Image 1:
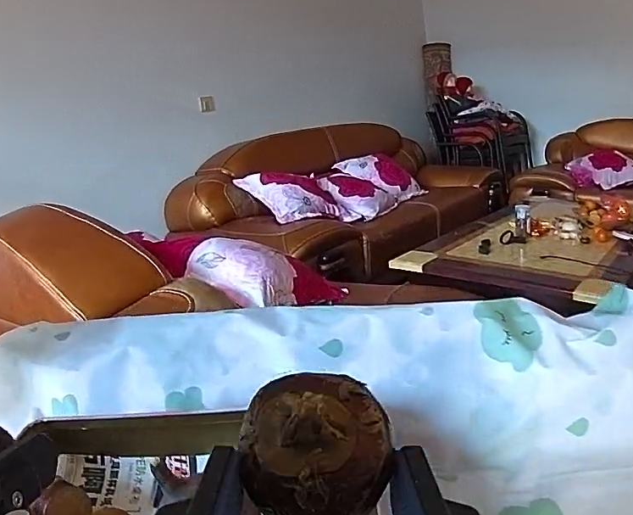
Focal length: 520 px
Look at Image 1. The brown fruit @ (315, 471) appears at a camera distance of 0.1m.
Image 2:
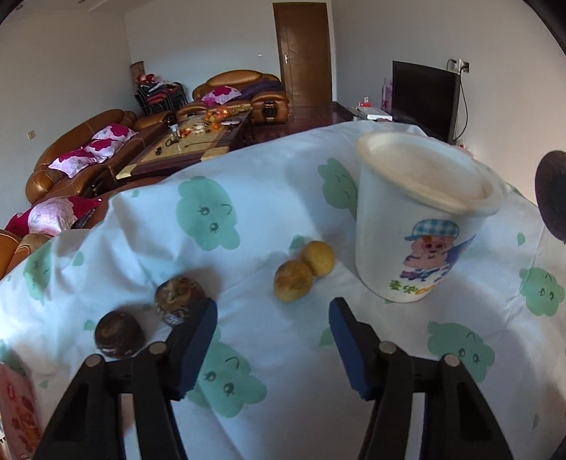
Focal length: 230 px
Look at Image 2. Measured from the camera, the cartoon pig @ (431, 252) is 0.1m away.
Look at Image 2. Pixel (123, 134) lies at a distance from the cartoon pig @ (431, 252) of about 3.1m.
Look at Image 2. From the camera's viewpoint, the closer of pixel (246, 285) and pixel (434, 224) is pixel (434, 224).
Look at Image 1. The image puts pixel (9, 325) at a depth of 1.3m.
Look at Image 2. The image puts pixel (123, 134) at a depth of 2.1m.
